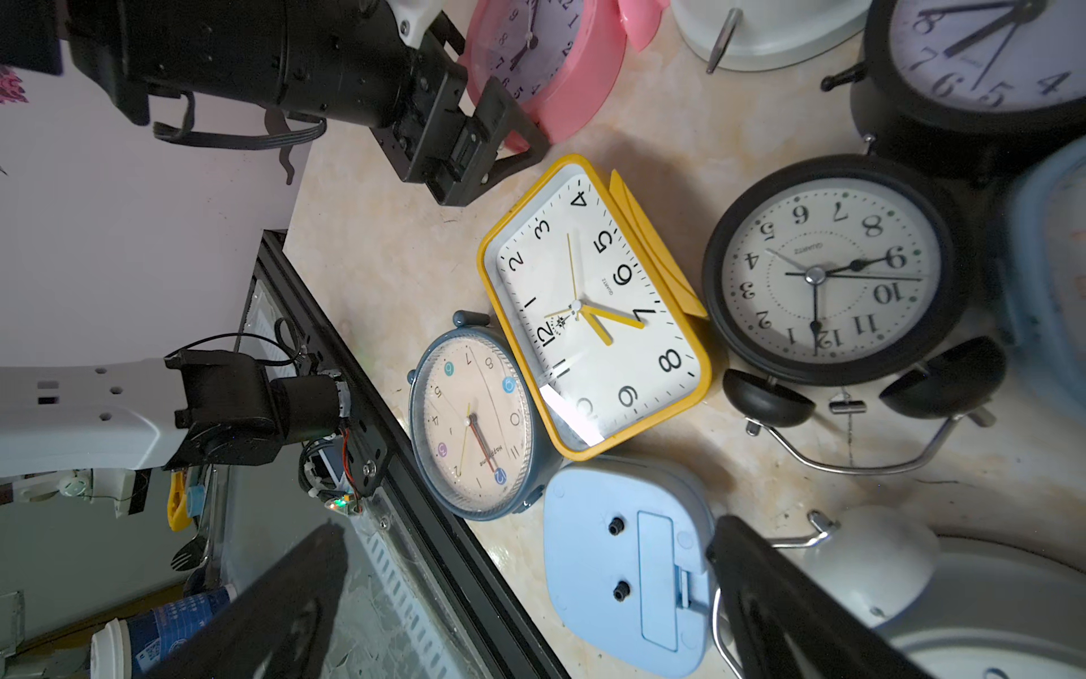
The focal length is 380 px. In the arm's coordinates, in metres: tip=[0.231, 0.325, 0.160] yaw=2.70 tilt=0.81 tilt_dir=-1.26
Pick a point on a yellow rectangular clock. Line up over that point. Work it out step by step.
Yellow rectangular clock: pixel (594, 298)
Going straight down, the gripper lands at: (687, 445)
Gap right in the picture ~ -0.041 m
Gap up in the picture ~ 0.077 m
Picture right, in the arm's axes = (cos(yaw), sin(yaw)) = (cos(2.70), sin(2.70)) = (-0.904, 0.427)
Picture up, in the arm's axes = (-sin(yaw), cos(yaw)) = (-0.427, -0.904)
Move = gap right * picture right + gap up * picture up = -0.041 * (-0.904, 0.427) + 0.077 * (-0.427, -0.904) = (0.004, -0.087) m
Goal = tip + move = (0.231, 0.325) + (0.004, -0.087) = (0.235, 0.238) m
Length of the move = sqrt(0.004**2 + (-0.087)**2) = 0.087 m
Lined up already (within 0.02 m)? 0.087 >= 0.02, so no
